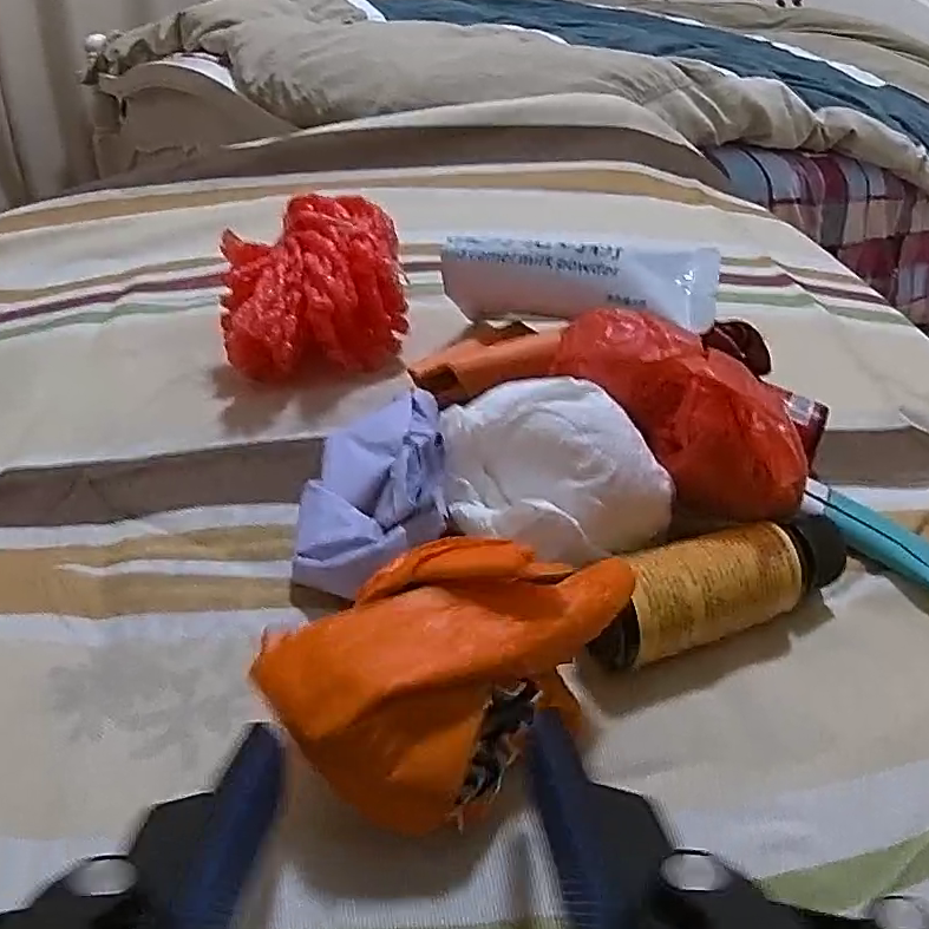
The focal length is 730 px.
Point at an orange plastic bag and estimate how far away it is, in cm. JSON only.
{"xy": [383, 689], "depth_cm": 11.4}
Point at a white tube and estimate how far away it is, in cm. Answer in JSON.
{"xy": [495, 274], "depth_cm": 22.1}
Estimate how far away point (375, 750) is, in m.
0.12
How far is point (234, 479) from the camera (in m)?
0.20
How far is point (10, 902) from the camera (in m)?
0.12
